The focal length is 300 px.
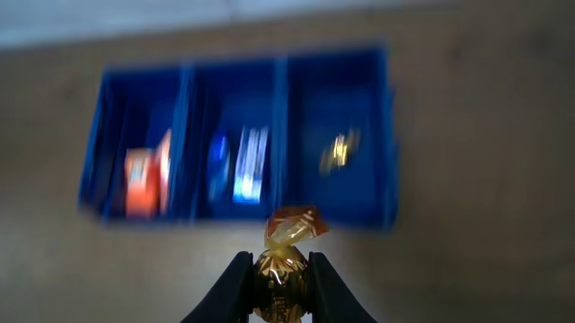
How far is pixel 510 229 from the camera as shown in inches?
11.18

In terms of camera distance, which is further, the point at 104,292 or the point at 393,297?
the point at 104,292

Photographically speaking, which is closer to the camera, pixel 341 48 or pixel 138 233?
pixel 341 48

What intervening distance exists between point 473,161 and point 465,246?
0.089 m

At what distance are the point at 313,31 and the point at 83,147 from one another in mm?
346

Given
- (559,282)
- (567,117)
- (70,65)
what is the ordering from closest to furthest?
(559,282) → (567,117) → (70,65)

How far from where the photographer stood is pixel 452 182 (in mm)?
305

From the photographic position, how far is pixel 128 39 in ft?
1.438

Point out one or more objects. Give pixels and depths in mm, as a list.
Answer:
- gold candy (338, 152): 328 mm
- gold-wrapped candy (285, 256): 90 mm
- blue three-compartment tray (386, 135): 246 mm

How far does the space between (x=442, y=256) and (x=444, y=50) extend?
0.776 ft

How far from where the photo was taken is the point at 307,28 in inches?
15.30

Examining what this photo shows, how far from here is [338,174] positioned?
0.322 metres

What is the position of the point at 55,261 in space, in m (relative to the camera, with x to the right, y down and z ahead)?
(-0.281, 0.119, 0.356)

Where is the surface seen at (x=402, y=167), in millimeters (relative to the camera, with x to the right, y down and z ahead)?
(126, 3, 318)

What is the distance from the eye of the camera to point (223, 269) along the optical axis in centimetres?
31.9

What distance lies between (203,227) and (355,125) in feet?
0.684

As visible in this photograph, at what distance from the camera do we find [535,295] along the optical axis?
0.266 meters

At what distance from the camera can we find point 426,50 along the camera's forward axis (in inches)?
13.85
